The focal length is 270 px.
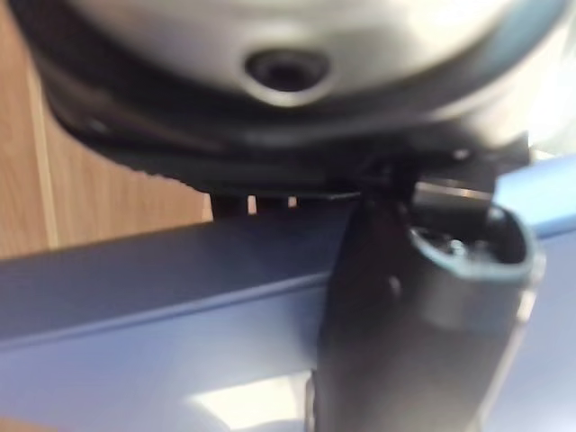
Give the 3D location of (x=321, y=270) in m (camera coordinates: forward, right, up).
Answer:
(0.080, 0.007, -0.011)

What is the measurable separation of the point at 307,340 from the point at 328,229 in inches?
1.47

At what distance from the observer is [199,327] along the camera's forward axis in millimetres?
84

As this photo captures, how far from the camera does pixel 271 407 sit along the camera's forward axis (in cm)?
10.9

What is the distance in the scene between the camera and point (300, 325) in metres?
0.086

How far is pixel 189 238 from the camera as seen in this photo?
97 mm

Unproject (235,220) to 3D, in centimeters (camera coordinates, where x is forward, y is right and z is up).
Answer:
(9.7, -2.3, 0.4)

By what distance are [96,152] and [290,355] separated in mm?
81

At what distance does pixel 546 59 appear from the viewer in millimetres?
39

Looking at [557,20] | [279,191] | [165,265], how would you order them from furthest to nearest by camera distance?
[165,265] → [279,191] → [557,20]

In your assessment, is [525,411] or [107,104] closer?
[107,104]

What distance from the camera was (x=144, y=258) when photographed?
0.094m

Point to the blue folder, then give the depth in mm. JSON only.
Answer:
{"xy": [163, 307], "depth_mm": 83}

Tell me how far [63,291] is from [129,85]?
0.250 ft

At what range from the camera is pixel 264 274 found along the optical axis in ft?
0.275

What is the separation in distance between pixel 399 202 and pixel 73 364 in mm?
110

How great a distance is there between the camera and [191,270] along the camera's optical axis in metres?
0.090
